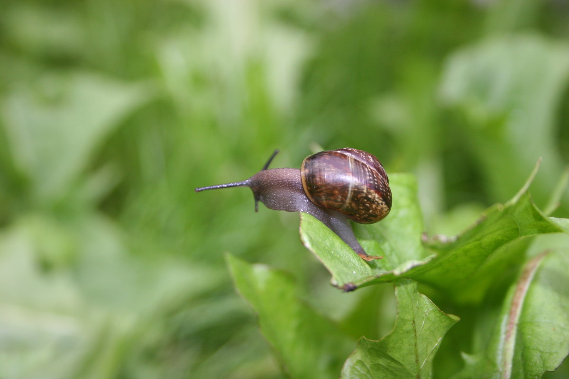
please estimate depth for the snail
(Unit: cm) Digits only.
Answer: 11.0
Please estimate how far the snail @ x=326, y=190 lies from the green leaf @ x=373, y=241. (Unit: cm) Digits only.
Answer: 1.3
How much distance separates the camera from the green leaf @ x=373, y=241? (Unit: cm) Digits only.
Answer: 10.6
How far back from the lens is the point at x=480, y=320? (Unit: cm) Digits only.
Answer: 11.3
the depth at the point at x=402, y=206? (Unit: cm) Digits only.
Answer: 11.2
